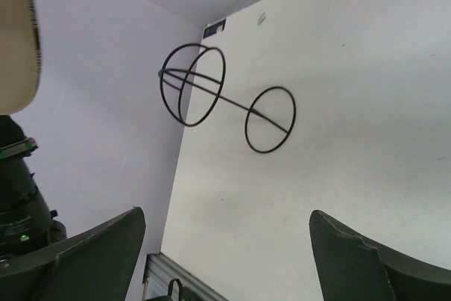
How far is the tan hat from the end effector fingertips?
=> 16.2 centimeters
